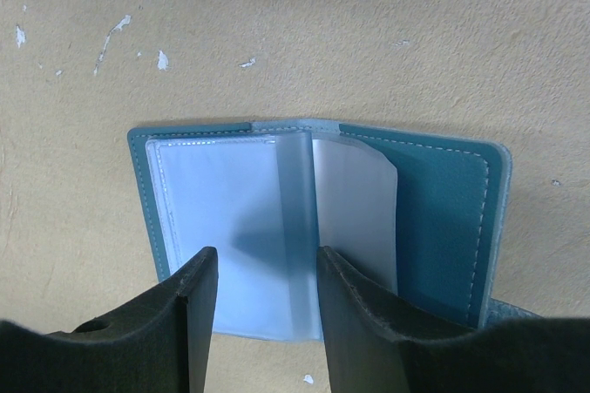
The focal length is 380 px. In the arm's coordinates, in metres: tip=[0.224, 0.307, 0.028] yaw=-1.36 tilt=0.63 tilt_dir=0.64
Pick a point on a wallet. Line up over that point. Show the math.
Wallet: at (272, 189)
Where the gripper would land: (275, 241)
Offset right in the picture ≈ -0.001 m
Offset up in the picture ≈ 0.023 m
Picture right, in the arm's axes = (cos(yaw), sin(yaw)) = (cos(-1.36), sin(-1.36)) = (0.209, -0.978)
Picture up, in the arm's axes = (-sin(yaw), cos(yaw)) = (0.978, 0.209)
Move = offset right · picture right + offset up · picture up = -0.001 · (0.209, -0.978) + 0.023 · (0.978, 0.209) = (0.022, 0.006) m
Goal = tip + move = (0.224, 0.307) + (0.022, 0.006) = (0.246, 0.313) m
Distance to move = √(0.022² + 0.006²) = 0.023 m
Lined up already (within 0.02 m)? 0.023 ≥ 0.02, so no
